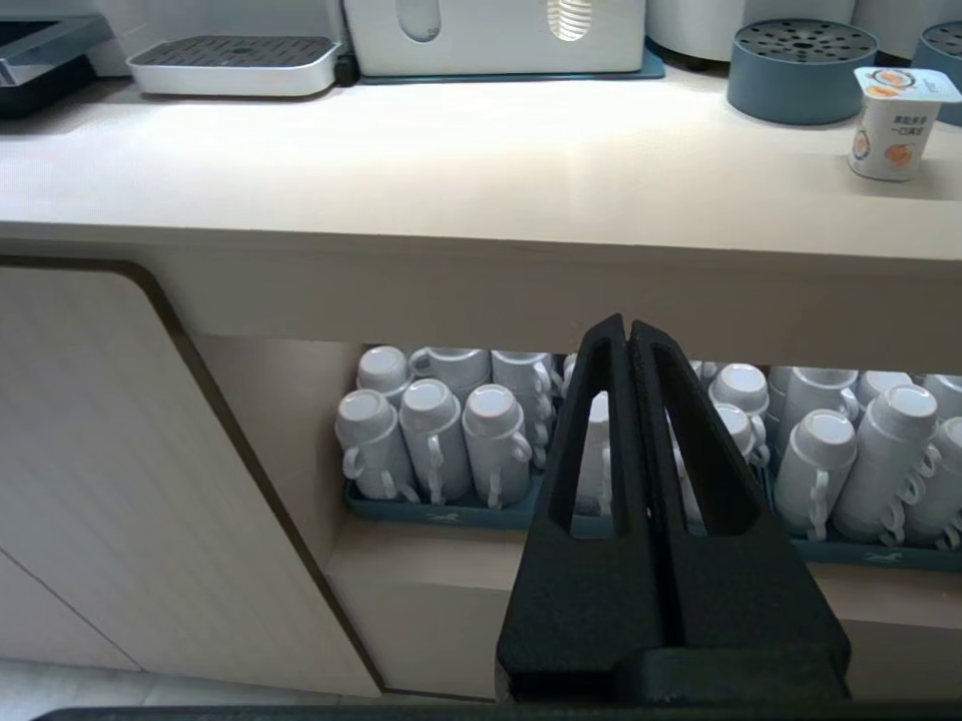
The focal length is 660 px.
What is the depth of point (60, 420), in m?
0.594
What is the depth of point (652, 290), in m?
0.434
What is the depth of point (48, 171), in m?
0.505
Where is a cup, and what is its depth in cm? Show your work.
Pixel: (892, 126)
Edges: (902, 180), (910, 68)
Apparent span = √((910 − 902)² + (180 − 68)²) = 112 px
Actual span ≈ 7.8 cm
Depth = focal length × actual span ÷ apparent span = 660 × 7.8 ÷ 112 = 46.0 cm
